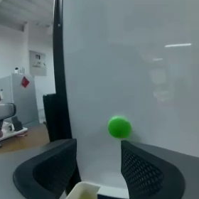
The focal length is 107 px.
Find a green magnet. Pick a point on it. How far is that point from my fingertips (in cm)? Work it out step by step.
Where the fingertips would meet: pixel (93, 137), depth ≈ 10.7 cm
Green magnet: pixel (119, 127), depth ≈ 13.1 cm
Ahead = object depth − fingertip depth = 13.1 − 10.7 = 2.4 cm
Right of the fingertips ≈ 3.2 cm
Down from the fingertips ≈ 0.0 cm
Straight-line distance = √(ahead² + right² + down²) = √(2.4² + 3.2² + 0.0²) = 4.0 cm
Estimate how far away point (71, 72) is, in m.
0.160
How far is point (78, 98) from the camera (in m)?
0.157
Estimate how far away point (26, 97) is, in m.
1.896
